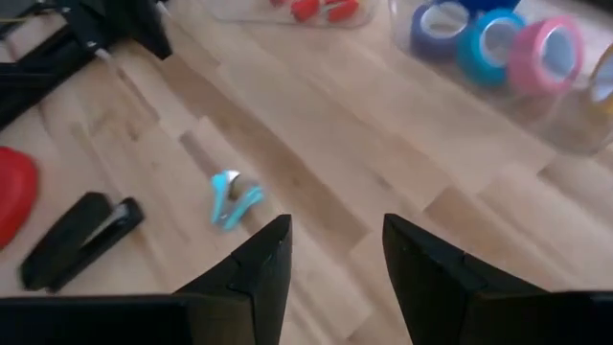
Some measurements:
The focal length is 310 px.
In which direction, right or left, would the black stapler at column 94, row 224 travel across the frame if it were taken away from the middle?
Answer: left
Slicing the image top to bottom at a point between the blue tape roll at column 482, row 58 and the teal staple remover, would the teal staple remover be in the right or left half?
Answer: left
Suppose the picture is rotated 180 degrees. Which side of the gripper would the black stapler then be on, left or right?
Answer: right
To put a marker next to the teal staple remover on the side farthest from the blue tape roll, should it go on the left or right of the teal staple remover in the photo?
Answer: left
